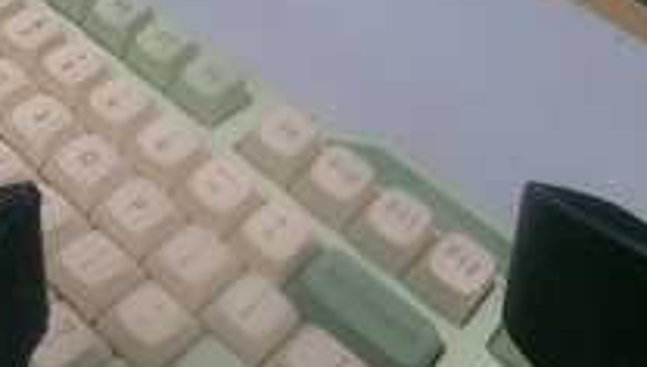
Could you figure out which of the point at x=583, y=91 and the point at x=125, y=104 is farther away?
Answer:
The point at x=583, y=91
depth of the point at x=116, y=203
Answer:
160 mm
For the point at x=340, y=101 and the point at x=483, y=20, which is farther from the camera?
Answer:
The point at x=483, y=20
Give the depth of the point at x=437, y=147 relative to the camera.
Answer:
267 mm
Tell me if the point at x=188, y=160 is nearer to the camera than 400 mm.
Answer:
Yes
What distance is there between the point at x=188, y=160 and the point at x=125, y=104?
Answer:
25 mm
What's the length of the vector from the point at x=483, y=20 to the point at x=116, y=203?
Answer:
239 mm
